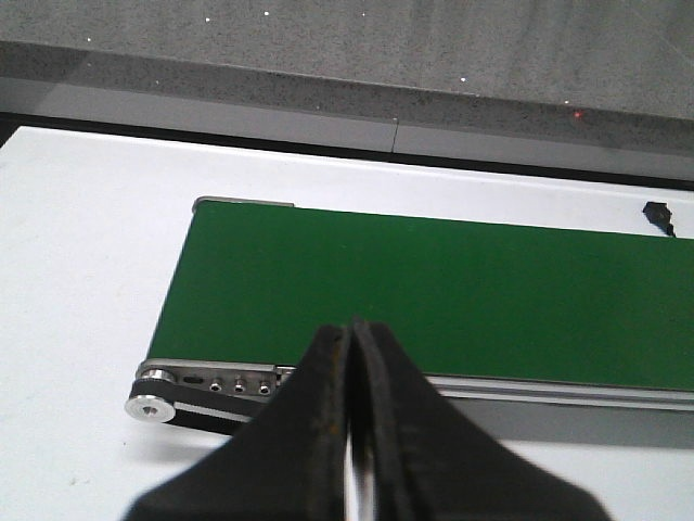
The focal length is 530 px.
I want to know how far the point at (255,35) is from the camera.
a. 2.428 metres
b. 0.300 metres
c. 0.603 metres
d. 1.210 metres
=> c. 0.603 metres
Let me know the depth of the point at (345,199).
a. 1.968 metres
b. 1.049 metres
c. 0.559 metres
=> c. 0.559 metres
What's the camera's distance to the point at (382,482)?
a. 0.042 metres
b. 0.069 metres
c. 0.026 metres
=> b. 0.069 metres
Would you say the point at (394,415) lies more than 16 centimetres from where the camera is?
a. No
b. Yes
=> a. No
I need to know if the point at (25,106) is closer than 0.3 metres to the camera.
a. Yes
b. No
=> b. No
